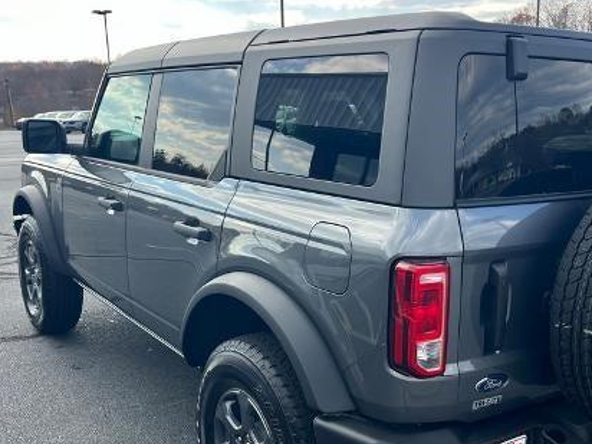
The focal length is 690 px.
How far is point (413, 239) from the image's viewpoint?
1.94 m

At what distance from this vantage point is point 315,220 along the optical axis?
7.36ft

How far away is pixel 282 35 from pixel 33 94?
2496 inches

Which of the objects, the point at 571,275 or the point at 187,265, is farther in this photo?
the point at 187,265

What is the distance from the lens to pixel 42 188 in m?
4.80

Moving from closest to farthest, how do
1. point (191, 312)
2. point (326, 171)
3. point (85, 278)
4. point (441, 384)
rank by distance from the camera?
1. point (441, 384)
2. point (326, 171)
3. point (191, 312)
4. point (85, 278)

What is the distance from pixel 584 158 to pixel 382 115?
813 mm

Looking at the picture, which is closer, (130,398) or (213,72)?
(213,72)

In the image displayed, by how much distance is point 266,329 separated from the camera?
8.44ft

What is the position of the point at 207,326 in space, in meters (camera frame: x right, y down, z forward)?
(-0.38, 0.45, 2.96)

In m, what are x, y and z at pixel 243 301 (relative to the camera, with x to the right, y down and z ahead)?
(-0.18, 0.28, 2.45)

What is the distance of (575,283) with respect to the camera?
199 cm

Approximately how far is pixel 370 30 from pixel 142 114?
5.70 ft

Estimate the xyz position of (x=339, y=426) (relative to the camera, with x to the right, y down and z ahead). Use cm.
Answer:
(14, 63, 210)

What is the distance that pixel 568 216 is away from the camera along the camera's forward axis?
2237 mm

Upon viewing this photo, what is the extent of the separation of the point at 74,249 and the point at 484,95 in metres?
3.02

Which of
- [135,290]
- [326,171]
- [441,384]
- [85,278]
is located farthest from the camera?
[85,278]

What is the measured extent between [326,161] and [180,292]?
1081 millimetres

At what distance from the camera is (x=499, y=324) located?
80.7 inches

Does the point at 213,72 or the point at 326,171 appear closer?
the point at 326,171

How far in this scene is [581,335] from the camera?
77.1 inches

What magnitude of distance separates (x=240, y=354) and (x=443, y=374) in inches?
30.3

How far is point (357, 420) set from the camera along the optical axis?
212 centimetres
